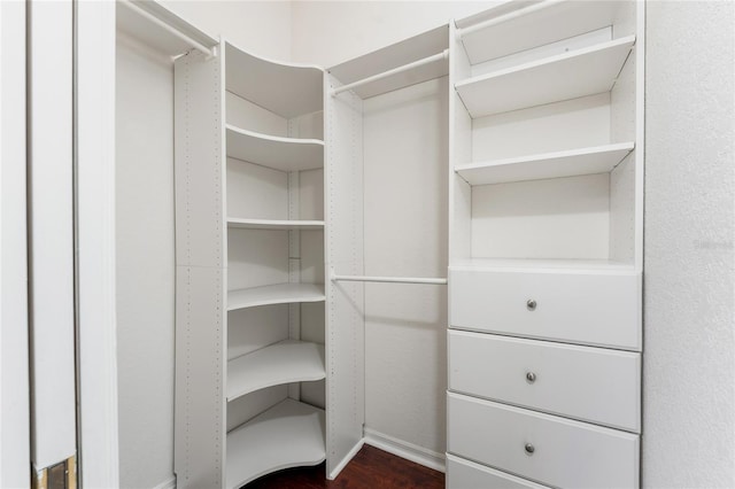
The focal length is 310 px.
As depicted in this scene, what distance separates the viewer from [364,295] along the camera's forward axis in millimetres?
1830

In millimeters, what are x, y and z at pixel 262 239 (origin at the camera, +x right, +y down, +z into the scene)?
(-614, -30, 1822)

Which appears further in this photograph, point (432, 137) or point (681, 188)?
point (432, 137)

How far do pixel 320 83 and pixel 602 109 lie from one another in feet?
4.21

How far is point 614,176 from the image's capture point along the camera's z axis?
122 cm

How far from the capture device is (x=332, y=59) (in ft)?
6.26

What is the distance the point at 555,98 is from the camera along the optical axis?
133 centimetres

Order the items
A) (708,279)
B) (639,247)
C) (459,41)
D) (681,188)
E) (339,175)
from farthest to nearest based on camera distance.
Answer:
(339,175)
(459,41)
(639,247)
(681,188)
(708,279)

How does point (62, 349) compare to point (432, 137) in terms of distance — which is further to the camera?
point (432, 137)

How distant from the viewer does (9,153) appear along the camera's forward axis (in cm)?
31

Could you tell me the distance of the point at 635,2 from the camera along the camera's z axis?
39.0 inches

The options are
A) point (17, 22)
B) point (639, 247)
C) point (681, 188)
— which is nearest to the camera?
point (17, 22)

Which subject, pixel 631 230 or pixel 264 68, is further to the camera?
pixel 264 68

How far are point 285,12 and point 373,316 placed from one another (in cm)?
201

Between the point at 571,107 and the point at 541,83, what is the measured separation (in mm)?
226

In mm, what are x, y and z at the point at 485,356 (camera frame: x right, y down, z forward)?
(435, 414, 1152)

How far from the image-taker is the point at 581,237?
4.32 ft

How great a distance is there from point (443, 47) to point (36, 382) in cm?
164

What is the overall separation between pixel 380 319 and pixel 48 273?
1.56m

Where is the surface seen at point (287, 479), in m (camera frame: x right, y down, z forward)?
(-0.39, 1.16, 1.54)

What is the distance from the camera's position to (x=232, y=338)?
1667 mm

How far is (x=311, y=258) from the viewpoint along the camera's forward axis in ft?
6.36

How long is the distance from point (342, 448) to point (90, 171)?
67.1 inches
